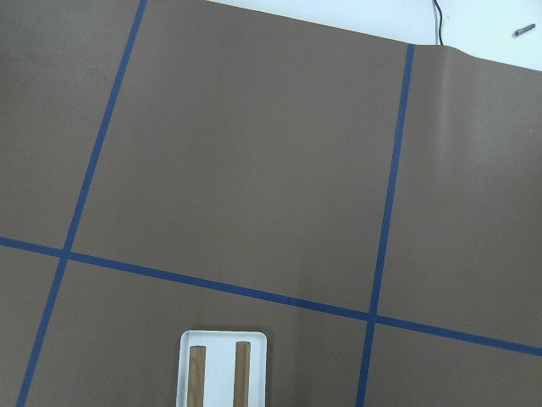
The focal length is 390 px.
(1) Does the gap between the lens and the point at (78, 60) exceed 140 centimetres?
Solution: no
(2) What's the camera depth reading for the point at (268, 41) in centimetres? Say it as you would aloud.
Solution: fifty-eight centimetres
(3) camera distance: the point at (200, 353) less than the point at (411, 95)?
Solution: yes
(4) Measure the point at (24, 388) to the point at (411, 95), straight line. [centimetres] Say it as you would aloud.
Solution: sixty-four centimetres
